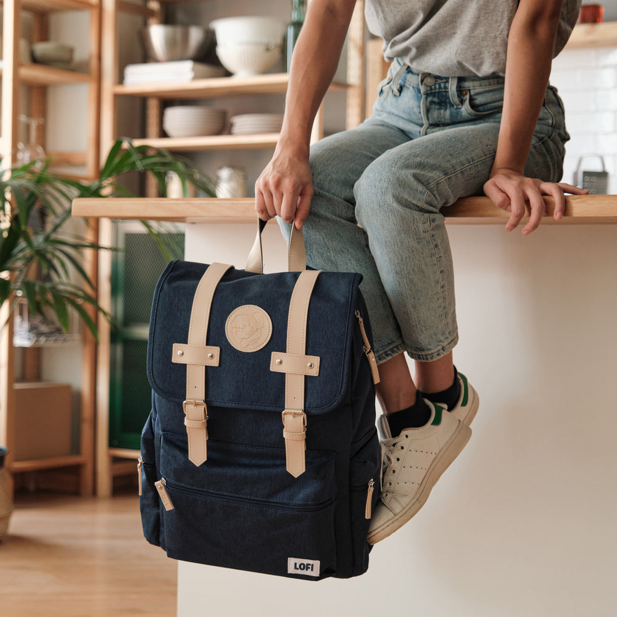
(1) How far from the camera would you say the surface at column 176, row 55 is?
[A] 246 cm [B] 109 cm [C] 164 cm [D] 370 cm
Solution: D
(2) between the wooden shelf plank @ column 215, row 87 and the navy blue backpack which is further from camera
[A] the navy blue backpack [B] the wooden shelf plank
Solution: B
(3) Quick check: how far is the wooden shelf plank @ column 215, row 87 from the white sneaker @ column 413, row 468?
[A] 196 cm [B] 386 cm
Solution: A
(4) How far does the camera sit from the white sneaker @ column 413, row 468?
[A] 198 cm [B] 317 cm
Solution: A
